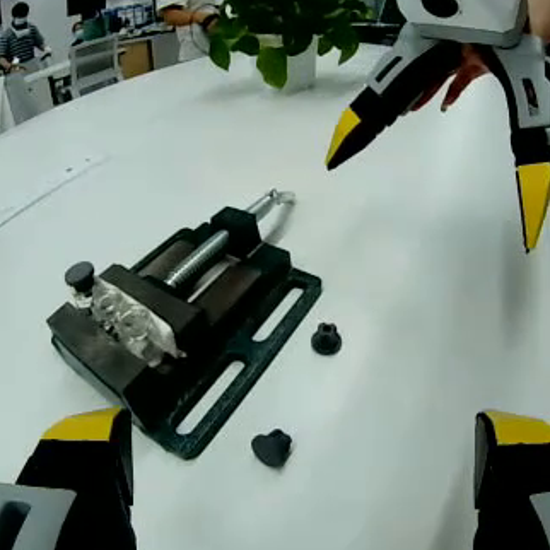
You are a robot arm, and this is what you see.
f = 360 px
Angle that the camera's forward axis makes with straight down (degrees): 48
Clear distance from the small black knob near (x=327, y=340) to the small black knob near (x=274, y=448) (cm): 6
